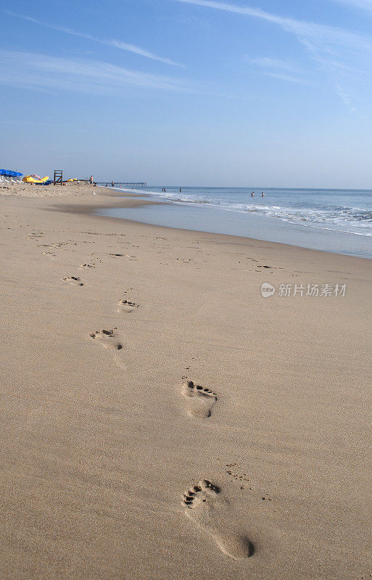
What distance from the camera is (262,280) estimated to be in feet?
19.2

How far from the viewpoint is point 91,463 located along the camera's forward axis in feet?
6.16

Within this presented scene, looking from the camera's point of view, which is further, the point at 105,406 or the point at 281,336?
the point at 281,336

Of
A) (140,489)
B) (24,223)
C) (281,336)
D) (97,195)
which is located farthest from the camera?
(97,195)

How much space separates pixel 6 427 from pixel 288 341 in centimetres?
240

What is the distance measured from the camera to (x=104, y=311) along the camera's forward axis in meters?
3.91

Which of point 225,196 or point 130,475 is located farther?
point 225,196

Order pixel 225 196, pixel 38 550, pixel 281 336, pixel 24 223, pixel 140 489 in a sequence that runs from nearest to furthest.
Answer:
1. pixel 38 550
2. pixel 140 489
3. pixel 281 336
4. pixel 24 223
5. pixel 225 196

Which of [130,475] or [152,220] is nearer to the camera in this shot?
[130,475]

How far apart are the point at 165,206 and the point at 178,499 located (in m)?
26.8

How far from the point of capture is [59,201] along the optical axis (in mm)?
25156

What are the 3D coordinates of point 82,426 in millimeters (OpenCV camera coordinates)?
(-568, 749, 2141)

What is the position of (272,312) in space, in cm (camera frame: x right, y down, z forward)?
(96, 25, 433)

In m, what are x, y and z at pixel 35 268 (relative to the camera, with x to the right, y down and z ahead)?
(-2.03, -0.29, 5.26)

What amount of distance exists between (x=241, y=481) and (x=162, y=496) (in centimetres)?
39

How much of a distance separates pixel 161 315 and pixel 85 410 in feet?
5.74

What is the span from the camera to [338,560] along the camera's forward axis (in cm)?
150

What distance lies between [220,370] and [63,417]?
1.19m

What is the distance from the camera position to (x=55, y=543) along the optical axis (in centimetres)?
147

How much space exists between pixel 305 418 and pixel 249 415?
34cm

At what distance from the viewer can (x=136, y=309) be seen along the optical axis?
159 inches

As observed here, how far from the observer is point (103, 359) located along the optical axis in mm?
2926

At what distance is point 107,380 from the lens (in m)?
2.63
